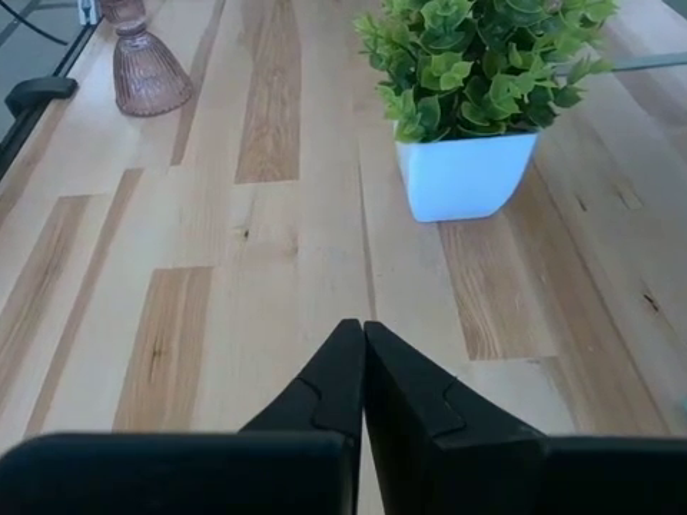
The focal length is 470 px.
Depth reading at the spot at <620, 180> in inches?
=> 12.0 inches
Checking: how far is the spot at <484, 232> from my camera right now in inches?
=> 11.1 inches
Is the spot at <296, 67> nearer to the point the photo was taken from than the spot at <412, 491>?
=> No
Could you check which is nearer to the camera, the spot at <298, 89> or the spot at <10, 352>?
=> The spot at <10, 352>
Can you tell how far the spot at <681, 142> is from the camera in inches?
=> 12.9 inches
